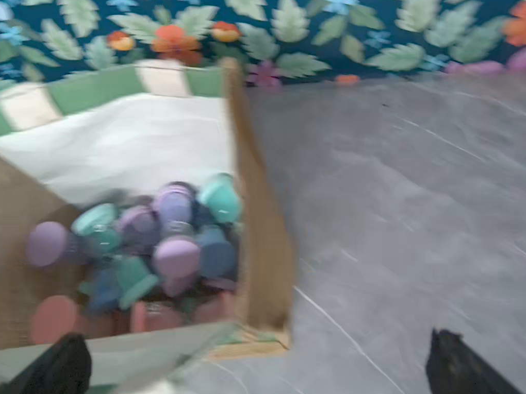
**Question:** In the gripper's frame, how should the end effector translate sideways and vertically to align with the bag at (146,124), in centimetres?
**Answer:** left 9.6 cm; down 3.0 cm

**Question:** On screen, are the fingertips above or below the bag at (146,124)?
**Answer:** below

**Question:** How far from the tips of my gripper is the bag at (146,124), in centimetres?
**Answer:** 25.6 cm

